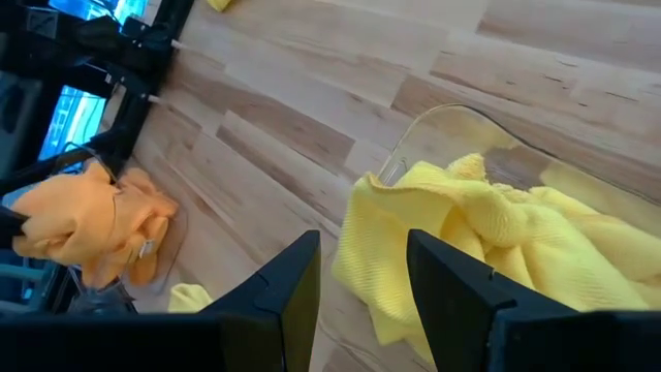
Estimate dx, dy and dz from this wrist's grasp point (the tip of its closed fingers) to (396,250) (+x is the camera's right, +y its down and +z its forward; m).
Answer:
(0.025, 0.020, 0.091)

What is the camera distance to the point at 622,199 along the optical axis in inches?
9.04

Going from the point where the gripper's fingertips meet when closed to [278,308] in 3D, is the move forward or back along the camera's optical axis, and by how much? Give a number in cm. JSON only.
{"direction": "back", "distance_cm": 5.0}

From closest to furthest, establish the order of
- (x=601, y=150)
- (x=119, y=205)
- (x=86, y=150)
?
(x=601, y=150) < (x=119, y=205) < (x=86, y=150)

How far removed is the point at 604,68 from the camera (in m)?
0.25

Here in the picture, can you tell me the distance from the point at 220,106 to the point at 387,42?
0.905 feet

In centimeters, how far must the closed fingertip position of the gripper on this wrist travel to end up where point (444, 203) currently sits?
8.4

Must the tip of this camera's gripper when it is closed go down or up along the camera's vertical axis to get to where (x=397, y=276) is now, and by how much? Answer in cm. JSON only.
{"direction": "down", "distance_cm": 3.5}

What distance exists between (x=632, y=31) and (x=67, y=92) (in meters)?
1.21

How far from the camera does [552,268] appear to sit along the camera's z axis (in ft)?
0.56

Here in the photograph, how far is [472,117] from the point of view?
29.5 cm

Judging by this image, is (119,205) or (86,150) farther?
(86,150)

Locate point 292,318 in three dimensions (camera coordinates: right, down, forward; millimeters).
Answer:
(-8, 26, 65)

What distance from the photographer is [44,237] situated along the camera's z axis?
400 millimetres

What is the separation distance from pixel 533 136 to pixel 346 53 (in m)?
0.22

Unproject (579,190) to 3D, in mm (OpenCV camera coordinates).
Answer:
(179, 3, 244)

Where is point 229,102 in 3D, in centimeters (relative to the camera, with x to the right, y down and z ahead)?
(-15.7, -12.3, 49.3)

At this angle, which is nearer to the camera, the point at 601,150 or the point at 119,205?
the point at 601,150

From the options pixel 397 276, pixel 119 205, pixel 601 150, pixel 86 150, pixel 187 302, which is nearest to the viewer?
pixel 397 276

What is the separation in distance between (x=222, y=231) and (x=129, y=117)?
34.3 centimetres

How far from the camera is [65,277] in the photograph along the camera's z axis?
2.243ft

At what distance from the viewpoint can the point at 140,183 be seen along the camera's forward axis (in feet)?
1.85

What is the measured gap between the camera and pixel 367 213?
0.655ft

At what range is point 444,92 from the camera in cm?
31.3

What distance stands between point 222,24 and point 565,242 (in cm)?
55.5

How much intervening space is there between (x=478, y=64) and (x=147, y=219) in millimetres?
479
